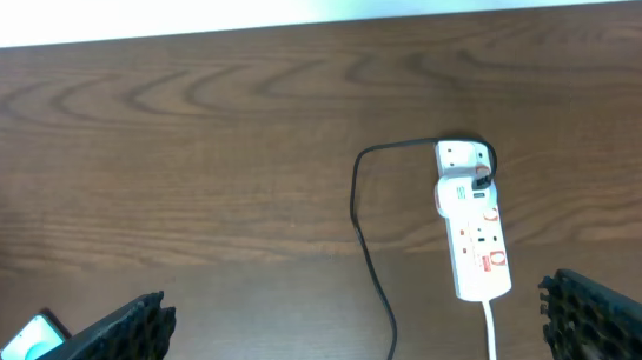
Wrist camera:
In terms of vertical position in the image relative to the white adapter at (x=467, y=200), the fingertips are further down.
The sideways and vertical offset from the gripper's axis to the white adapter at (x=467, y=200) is 14.6 centimetres right and 14.6 centimetres down.
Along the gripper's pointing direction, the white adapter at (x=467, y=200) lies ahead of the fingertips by 32.8 centimetres.
